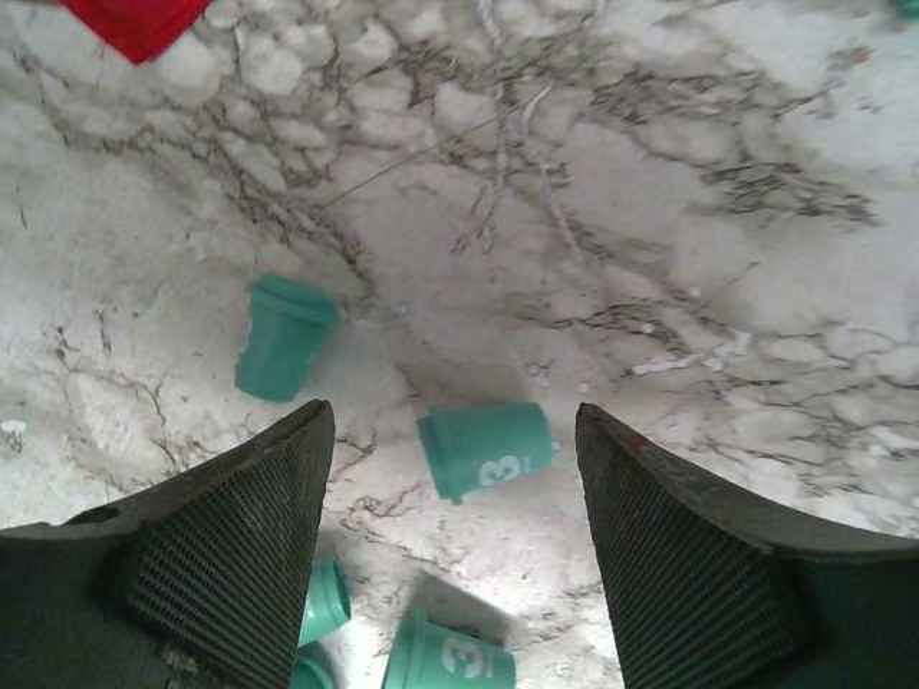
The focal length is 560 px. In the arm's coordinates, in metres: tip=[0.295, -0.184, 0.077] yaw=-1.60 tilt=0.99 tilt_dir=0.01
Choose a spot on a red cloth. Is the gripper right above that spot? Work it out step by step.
Red cloth: at (138, 27)
Where the gripper would land: (447, 413)
Gap right in the picture ≈ -0.135 m
Gap up in the picture ≈ 0.165 m
Picture right, in the arm's axes = (cos(yaw), sin(yaw)) = (cos(-1.60), sin(-1.60)) = (-0.029, -1.000)
Picture up, in the arm's axes = (-sin(yaw), cos(yaw)) = (1.000, -0.029)
Move = gap right * picture right + gap up * picture up = -0.135 * (-0.029, -1.000) + 0.165 * (1.000, -0.029) = (0.169, 0.130) m
New position = tip + move = (0.295, -0.184) + (0.169, 0.130) = (0.464, -0.054) m
Distance to move = sqrt(0.169^2 + 0.130^2) = 0.213 m
Lined up (within 0.02 m)? 0.213 >= 0.02, so no
